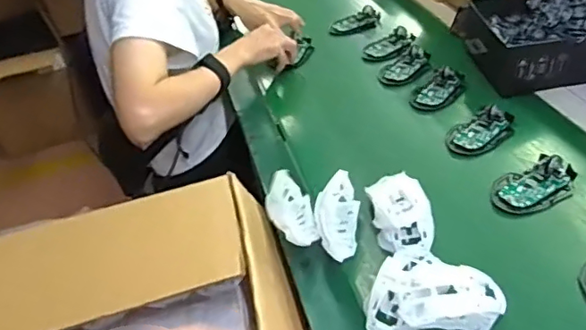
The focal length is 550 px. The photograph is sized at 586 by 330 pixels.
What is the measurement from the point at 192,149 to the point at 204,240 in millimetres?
460

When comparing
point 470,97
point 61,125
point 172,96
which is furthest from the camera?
point 61,125

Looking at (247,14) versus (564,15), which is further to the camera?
(247,14)

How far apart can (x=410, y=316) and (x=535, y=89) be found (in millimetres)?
499

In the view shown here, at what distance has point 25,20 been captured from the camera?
2.410m

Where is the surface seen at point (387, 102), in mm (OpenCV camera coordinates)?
(158, -103, 887)

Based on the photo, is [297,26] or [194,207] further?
[297,26]

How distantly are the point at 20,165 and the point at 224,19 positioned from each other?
4.557 feet

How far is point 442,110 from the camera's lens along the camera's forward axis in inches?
32.71

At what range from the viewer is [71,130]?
2341 millimetres

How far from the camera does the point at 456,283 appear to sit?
514mm

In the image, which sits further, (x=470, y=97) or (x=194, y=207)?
(x=470, y=97)

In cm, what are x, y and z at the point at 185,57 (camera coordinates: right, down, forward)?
(-17.2, -17.8, 93.4)

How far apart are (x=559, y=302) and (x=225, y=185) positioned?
16.18 inches

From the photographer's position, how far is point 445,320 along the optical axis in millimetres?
502

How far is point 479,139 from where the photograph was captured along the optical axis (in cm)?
74.1

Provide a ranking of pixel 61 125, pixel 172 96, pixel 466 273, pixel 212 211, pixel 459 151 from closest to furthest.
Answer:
1. pixel 466 273
2. pixel 212 211
3. pixel 459 151
4. pixel 172 96
5. pixel 61 125

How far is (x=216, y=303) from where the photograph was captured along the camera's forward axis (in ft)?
2.142

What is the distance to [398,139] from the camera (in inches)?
31.63

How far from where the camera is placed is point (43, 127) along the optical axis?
2.303m

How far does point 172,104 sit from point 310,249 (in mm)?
314

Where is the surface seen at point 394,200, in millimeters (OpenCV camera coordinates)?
(119, 41, 622)

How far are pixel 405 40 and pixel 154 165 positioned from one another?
54.5 cm
